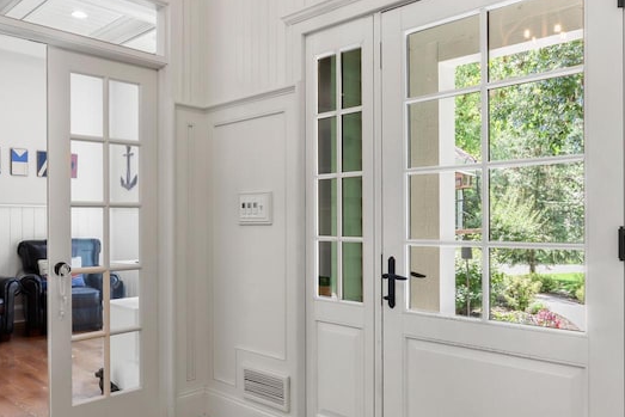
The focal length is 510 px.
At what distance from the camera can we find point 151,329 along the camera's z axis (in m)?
3.13

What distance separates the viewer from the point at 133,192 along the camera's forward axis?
121 inches

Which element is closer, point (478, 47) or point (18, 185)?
point (478, 47)

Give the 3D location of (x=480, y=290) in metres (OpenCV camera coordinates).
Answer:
(0.71, 0.35, 2.16)

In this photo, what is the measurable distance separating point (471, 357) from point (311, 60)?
1.72 m

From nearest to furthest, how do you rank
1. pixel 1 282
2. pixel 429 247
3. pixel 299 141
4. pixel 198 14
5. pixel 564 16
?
pixel 564 16 → pixel 429 247 → pixel 299 141 → pixel 198 14 → pixel 1 282

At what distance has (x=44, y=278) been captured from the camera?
5725 mm

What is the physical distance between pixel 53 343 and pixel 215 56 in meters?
1.97

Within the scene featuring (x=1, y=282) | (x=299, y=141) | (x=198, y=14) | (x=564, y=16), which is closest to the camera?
(x=564, y=16)

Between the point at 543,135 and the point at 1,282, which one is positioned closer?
the point at 543,135

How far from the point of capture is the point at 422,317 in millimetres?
2315

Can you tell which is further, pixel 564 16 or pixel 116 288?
pixel 116 288

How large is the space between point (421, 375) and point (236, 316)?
127 cm

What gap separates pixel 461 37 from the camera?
2.25 m

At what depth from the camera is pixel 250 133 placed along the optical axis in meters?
3.07

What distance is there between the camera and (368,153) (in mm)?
2519

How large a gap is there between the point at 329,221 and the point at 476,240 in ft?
2.68

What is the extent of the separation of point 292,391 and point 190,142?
5.36 feet

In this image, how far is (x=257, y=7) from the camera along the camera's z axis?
3060 millimetres

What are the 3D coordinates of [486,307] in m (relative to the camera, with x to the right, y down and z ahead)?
(0.73, 0.41, 2.13)

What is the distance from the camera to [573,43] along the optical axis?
1947mm

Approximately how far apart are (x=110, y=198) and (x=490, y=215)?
6.90ft

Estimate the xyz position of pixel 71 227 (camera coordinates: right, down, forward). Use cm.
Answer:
(-135, 11, 283)
